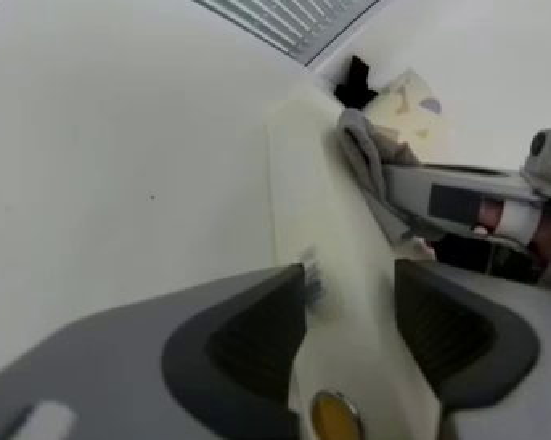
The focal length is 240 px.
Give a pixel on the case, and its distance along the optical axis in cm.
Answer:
[323, 222], 12.1 cm

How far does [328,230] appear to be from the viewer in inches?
4.65

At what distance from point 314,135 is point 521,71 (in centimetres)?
70.2

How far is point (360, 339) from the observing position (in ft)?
0.31

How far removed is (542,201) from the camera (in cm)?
7.5

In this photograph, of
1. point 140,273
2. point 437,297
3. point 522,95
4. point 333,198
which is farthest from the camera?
point 522,95

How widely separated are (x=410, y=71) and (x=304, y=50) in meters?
0.26

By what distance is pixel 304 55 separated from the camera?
45.7 centimetres

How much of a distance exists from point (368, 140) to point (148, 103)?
0.14 meters

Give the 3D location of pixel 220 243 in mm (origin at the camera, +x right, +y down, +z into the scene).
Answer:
(-27, 12, 129)

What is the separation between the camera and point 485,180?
0.320 feet

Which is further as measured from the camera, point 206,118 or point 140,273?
point 206,118

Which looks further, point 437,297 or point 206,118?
point 206,118

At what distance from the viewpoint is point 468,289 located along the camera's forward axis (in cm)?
5.8

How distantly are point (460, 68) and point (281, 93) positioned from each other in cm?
55.9

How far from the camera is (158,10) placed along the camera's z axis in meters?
0.18

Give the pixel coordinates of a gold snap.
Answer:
(336, 424)

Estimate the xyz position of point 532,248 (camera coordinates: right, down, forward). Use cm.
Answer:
(13.1, 2.6, 8.7)

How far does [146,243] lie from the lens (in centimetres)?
10.4
